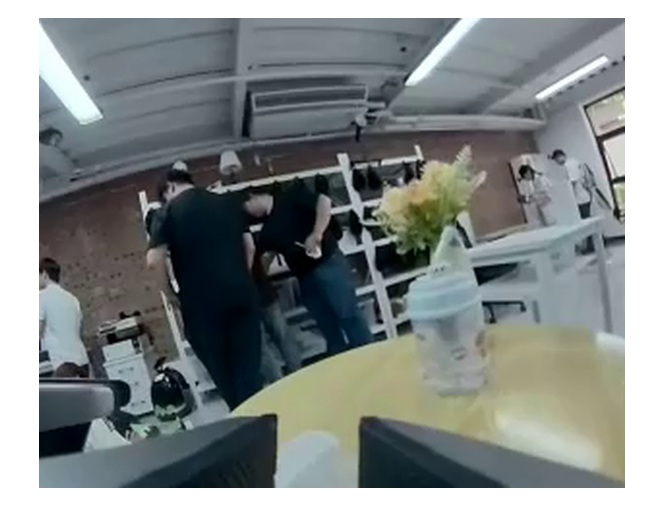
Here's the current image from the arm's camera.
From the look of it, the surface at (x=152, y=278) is 2.78m from the camera.
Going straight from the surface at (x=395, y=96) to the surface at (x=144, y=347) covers 3.97m.
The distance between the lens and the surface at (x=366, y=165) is 3.02m.
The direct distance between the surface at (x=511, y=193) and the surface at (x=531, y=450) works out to 5.34m.
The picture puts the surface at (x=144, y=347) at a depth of 2.37m.
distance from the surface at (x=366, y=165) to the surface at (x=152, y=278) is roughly 2.59m
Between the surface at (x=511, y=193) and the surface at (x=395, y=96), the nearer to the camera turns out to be the surface at (x=395, y=96).
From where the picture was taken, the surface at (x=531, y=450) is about 0.20m away.
